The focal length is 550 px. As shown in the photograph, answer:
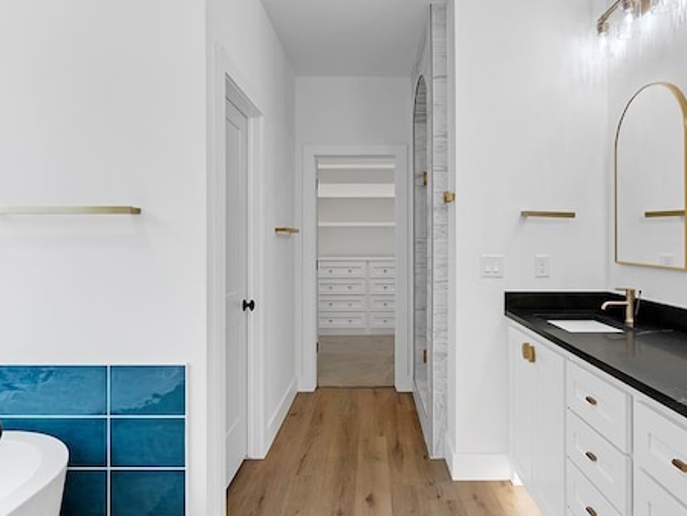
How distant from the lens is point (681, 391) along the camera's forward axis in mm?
1320

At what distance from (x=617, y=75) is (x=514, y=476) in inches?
80.6

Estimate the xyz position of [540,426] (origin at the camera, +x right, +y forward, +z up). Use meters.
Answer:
(0.82, 2.27, -0.70)

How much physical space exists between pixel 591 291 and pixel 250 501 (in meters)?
1.96

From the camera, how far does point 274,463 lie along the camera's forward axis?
313 cm

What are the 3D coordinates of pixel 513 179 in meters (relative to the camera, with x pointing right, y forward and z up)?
(0.86, 2.72, 0.39)

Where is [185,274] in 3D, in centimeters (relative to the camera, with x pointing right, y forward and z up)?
(-58, 206, -6)

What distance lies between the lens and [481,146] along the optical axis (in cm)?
272

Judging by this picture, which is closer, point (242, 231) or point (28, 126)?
point (28, 126)

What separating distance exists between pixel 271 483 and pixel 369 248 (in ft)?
15.6

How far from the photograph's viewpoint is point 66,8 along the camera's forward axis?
2.04m

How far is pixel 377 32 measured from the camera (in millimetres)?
3514

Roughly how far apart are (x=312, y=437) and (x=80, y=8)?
2.63 metres

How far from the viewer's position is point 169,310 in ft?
6.79

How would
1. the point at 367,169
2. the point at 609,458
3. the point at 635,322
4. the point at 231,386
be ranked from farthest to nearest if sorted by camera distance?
1. the point at 367,169
2. the point at 231,386
3. the point at 635,322
4. the point at 609,458

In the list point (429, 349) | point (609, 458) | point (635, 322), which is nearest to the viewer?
point (609, 458)

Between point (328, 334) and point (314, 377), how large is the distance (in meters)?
2.40

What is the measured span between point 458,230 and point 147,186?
1472 millimetres

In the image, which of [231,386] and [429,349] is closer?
[231,386]

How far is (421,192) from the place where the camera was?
409 centimetres

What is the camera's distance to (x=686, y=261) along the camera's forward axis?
80.2 inches

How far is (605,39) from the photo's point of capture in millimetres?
2614
